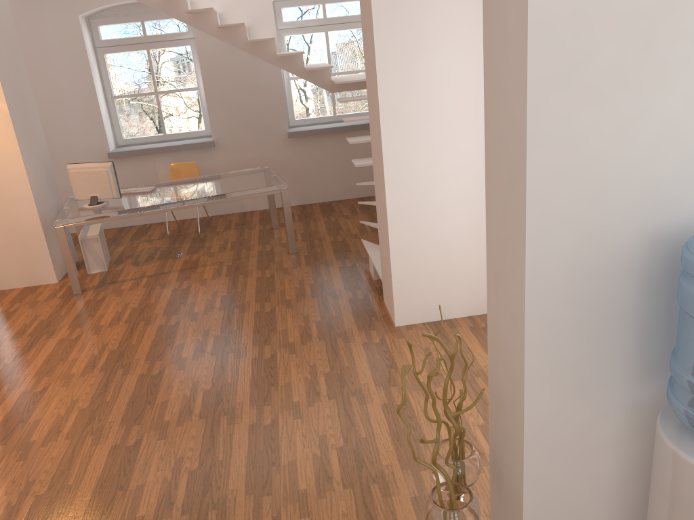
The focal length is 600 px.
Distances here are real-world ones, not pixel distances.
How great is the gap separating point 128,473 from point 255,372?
111 centimetres

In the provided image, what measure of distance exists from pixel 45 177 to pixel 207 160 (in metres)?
2.12

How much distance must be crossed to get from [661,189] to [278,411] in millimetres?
2596

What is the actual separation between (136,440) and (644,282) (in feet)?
9.53

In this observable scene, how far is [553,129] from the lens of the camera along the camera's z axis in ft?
5.46

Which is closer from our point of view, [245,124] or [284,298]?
[284,298]

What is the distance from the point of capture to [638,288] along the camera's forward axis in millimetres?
1869

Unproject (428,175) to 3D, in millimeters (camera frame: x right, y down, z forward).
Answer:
(571, -595, 4205)

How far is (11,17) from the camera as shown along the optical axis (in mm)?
5933

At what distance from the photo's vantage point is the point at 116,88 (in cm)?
939

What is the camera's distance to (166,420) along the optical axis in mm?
3699

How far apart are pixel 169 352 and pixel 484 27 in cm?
350

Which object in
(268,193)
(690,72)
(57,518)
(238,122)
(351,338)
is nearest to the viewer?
(690,72)

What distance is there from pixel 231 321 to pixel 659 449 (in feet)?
12.0

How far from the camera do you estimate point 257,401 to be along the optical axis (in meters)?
3.79

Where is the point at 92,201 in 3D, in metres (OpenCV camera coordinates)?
(-2.55, -0.59, 6.02)

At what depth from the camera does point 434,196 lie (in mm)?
4259

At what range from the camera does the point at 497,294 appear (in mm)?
2090

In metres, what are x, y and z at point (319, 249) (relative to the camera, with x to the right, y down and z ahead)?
(-0.29, -0.11, 6.41)

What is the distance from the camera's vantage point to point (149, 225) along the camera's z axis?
26.1 feet

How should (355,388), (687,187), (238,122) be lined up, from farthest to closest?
(238,122) > (355,388) > (687,187)

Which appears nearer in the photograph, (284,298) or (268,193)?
(284,298)

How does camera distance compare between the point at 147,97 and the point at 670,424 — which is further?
the point at 147,97
